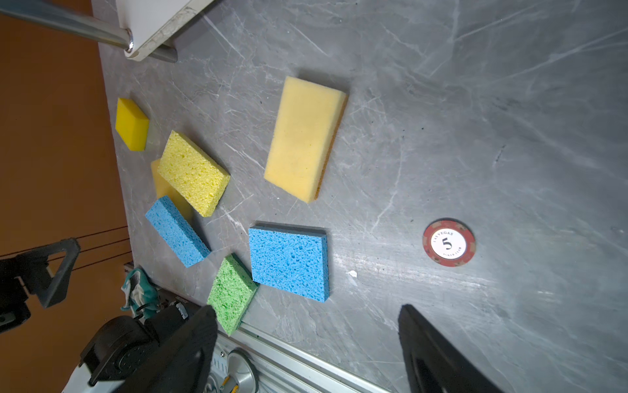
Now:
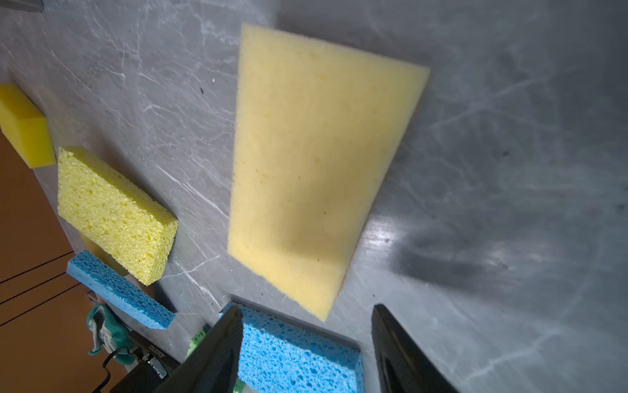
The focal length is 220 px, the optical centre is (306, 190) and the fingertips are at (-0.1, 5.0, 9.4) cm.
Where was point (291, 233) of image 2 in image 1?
[295, 158]
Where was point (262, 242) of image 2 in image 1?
[282, 166]
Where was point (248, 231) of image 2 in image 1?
[276, 163]
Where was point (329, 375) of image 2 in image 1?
[309, 246]
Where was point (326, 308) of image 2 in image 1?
[309, 194]
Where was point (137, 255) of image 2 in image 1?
[202, 196]
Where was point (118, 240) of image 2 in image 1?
[192, 186]
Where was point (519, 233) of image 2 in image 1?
[379, 152]
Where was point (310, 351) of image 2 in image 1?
[300, 234]
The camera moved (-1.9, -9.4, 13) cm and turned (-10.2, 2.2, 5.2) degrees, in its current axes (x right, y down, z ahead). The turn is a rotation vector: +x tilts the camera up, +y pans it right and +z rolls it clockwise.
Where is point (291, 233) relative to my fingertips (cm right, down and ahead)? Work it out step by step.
Match in image 1: (295, 158)
Lens distortion: small
With the camera's turn undone = (295, 158) rotated by (10.2, -2.2, -5.2) degrees = (281, 118)
Disparity in y = 118 - 233 = -115 px
Pixels from centre = 118 - 190 = -72 px
Depth = (focal length * move down - pixels from centre * move ahead) / disparity = (220 * (-9.4) - (-72) * 13) / (-115) = (-2068 - (-936)) / (-115) = -1132 / (-115) = 9.8 cm
Right of the camera = (x - centre x) * depth / focal length = (291 - 306) * 9.8 / 220 = -0.7 cm
Down from the camera = (y - centre y) * depth / focal length = (233 - 190) * 9.8 / 220 = 1.9 cm
From the fingertips = (right, down, depth) - fingertips = (-0.7, 1.9, 9.8) - (-0.1, 5.0, 9.4) = (-0.6, -3.1, 0.4) cm
Between the fingers? no
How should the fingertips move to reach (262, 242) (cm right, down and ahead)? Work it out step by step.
Match in image 1: (282, 166)
Lens distortion: small
With the camera's turn undone = (282, 166) rotated by (10.2, -2.2, -5.2) degrees = (268, 128)
Disparity in y = 128 - 242 = -114 px
Pixels from centre = 128 - 190 = -62 px
Depth = (focal length * move down - pixels from centre * move ahead) / disparity = (220 * (-9.4) - (-62) * 13) / (-114) = (-2068 - (-806)) / (-114) = -1262 / (-114) = 11.1 cm
Right of the camera ~ -2.2 cm
Down from the camera ~ 2.4 cm
From the fingertips = (right, down, depth) - fingertips = (-2.2, 2.4, 11.1) - (-0.1, 5.0, 9.4) = (-2.1, -2.6, 1.7) cm
Between the fingers? no
